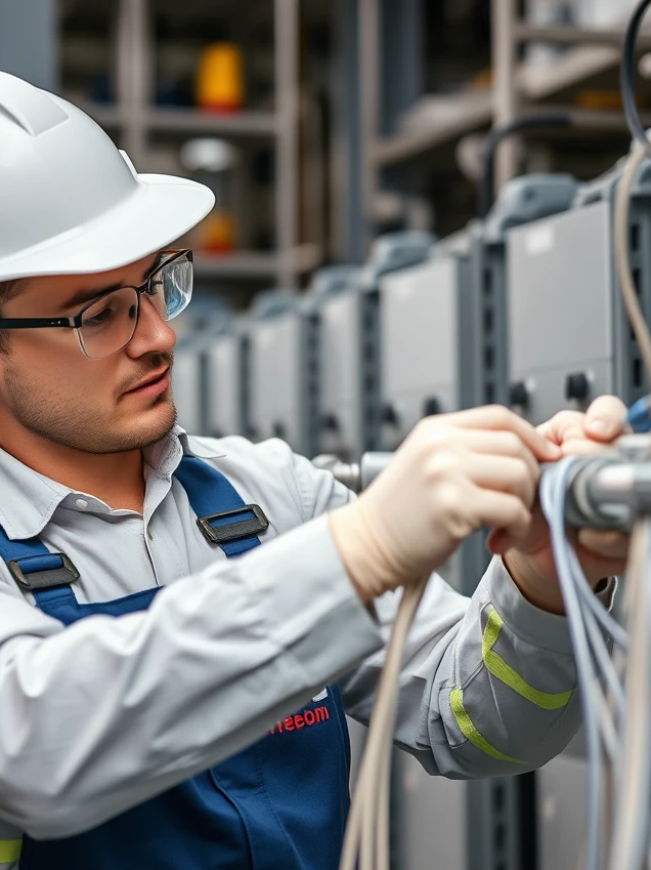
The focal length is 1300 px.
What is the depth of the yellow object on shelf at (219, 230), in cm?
475.4
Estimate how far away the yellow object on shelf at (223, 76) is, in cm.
458.6
